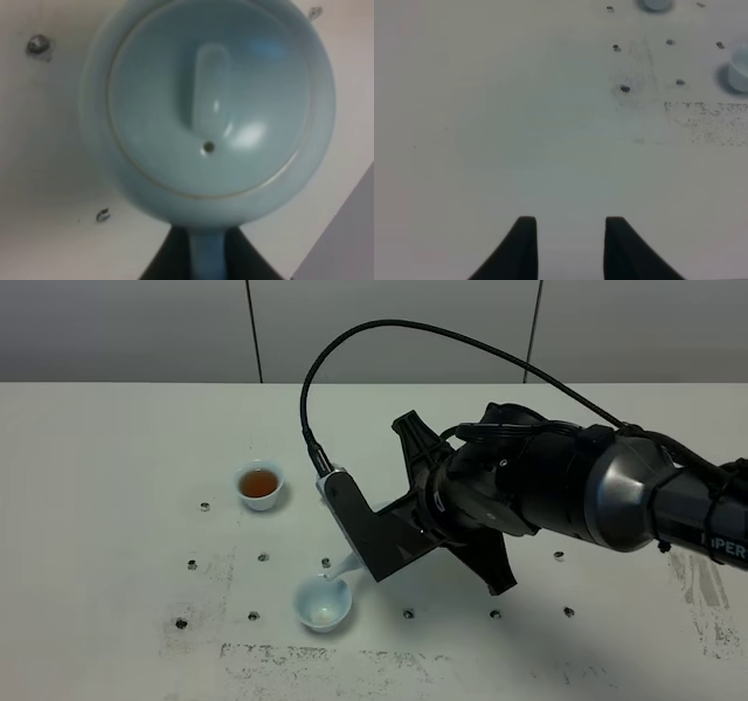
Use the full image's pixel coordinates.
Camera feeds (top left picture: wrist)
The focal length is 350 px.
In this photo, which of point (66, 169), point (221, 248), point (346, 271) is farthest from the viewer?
point (346, 271)

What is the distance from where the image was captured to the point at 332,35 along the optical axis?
0.25m

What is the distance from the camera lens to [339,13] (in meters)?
0.24

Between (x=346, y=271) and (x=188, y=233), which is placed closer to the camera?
(x=188, y=233)

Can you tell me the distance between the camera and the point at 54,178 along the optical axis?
0.636ft

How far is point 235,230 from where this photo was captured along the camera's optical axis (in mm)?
111

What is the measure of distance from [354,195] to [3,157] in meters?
0.36

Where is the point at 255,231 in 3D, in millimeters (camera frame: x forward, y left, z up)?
(330, -62, -84)

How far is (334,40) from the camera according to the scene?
25.5cm

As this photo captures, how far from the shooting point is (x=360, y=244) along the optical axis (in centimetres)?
46.9

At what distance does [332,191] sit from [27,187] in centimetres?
29.4

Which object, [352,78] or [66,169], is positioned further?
[352,78]

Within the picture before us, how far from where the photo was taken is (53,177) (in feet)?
0.63

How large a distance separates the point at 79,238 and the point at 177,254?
0.15 metres

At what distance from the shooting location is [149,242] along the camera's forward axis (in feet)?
0.85

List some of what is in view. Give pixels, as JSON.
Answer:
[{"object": "teapot", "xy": [207, 110]}]

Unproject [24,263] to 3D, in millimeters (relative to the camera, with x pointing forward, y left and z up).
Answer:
(212, 96, -73)

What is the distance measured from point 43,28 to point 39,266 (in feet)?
0.47
